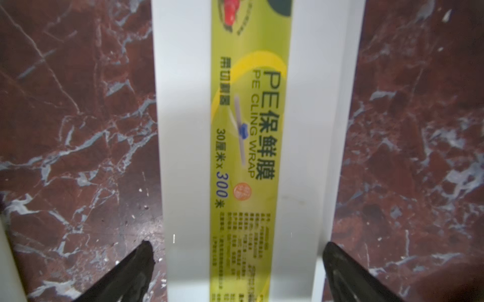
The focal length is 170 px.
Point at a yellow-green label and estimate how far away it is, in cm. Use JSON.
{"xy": [251, 24], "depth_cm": 6.7}
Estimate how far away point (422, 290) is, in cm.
12.7
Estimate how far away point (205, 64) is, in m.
0.070
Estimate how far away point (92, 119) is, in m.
0.104
